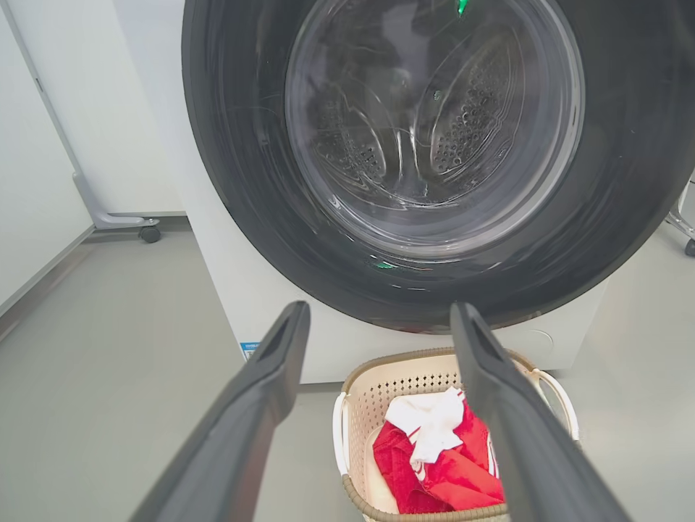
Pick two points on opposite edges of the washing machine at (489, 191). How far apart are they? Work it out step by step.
True span ≈ 50.5 cm
Edges: (179, 191), (680, 191)
Span in pixels = 680 − 179 = 501 px
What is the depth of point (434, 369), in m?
0.52
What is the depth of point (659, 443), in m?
0.53
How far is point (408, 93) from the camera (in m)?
0.38
